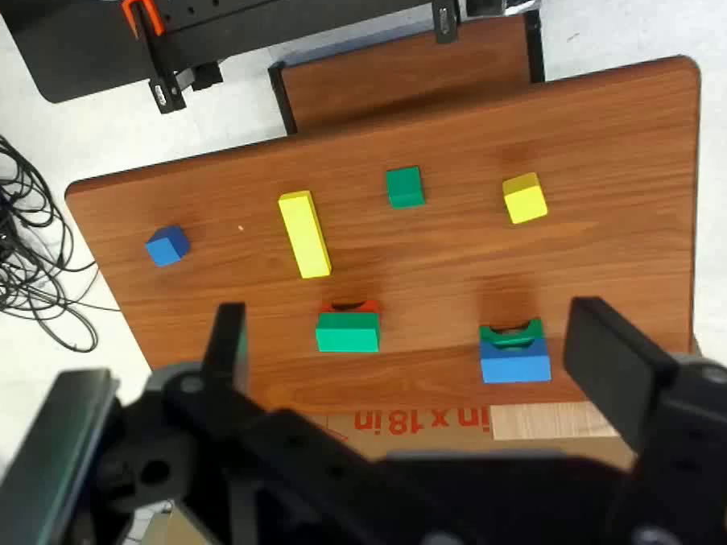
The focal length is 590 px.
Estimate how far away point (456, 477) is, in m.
0.091
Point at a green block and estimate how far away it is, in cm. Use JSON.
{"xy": [347, 333], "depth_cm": 59.7}
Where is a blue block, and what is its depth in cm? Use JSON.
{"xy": [167, 245], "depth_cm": 61.0}
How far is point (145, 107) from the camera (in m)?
1.418
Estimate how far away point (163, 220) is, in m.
0.633
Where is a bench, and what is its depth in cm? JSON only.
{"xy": [438, 264], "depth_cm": 58.8}
